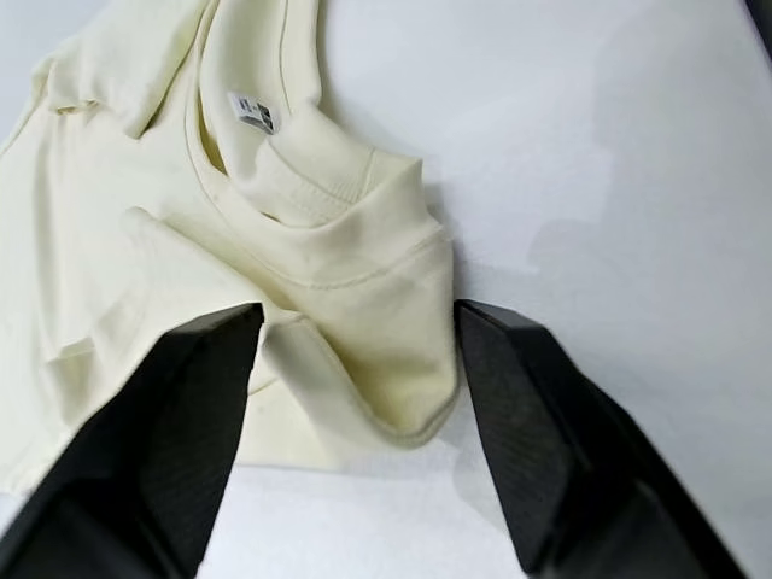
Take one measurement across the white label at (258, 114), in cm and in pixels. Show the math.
Real size ~ 1.6 cm
Endpoints: (231, 101), (274, 122)
Size in the image = sqrt((274 - 231)**2 + (122 - 101)**2) = 48 px
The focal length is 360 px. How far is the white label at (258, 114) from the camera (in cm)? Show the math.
Depth = focal length * real size / size in the image = 360 * 1.6 / 48 = 12.0 cm
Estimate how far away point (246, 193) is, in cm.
11.7
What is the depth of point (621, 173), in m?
0.086
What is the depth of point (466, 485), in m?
0.103
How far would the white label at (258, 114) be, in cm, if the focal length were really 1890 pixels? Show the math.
Depth = focal length * real size / size in the image = 1890 * 1.6 / 48 = 63.0 cm
